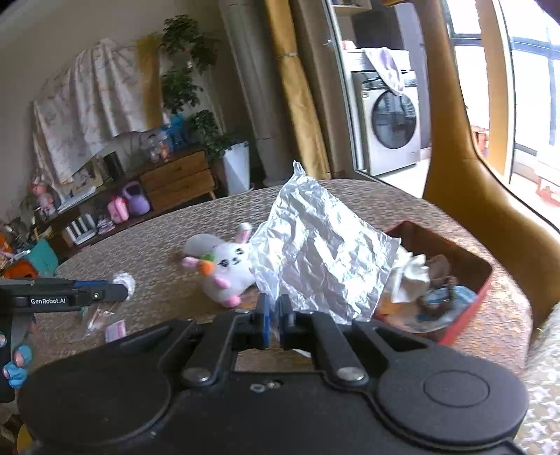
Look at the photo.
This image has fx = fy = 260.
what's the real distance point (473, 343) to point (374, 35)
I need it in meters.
2.47m

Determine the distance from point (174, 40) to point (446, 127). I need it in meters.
1.76m

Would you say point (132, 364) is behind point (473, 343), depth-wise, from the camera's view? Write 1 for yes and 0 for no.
0

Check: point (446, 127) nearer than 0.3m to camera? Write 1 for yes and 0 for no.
0

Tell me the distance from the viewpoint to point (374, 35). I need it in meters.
1.65m

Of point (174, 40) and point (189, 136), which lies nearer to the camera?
Point (174, 40)

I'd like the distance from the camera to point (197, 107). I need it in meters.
1.73m

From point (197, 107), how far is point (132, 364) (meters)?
2.04m

